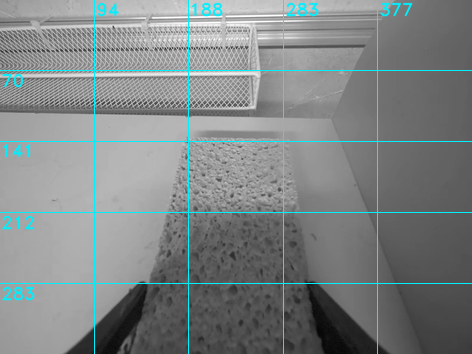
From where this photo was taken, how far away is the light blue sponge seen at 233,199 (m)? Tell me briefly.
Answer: Somewhere near 0.110 meters.
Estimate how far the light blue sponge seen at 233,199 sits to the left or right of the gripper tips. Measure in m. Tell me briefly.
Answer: 0.004 meters right to line up with the light blue sponge seen at 233,199.
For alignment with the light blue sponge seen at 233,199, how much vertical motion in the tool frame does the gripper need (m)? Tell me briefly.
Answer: About 0.027 meters up.
